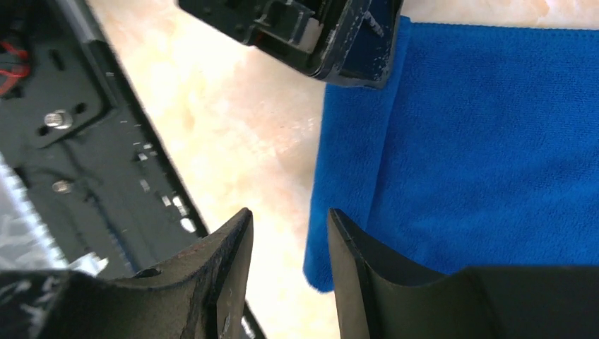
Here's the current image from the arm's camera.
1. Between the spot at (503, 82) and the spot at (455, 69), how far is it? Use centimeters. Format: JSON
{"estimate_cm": 2.7}
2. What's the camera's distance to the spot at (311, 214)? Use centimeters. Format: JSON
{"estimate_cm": 19.0}
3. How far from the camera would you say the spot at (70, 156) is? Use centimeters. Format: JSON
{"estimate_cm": 22.5}
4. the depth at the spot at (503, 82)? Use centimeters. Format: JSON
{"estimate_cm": 17.2}
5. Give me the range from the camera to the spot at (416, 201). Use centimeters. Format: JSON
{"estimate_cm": 18.8}
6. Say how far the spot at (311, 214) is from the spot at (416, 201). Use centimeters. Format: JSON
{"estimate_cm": 6.5}
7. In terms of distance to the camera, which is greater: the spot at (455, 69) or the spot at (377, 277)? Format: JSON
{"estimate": "spot at (455, 69)"}
